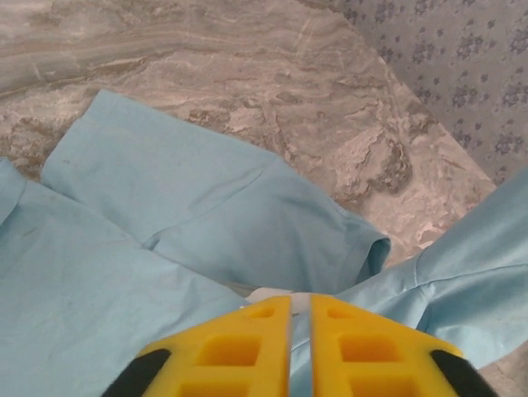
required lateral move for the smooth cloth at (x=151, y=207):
left
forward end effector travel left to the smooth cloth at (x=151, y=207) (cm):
21.7
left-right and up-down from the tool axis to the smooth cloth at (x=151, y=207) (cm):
13.7 to the left; 9.3 down
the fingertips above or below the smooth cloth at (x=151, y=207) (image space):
below
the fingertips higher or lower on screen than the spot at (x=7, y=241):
lower
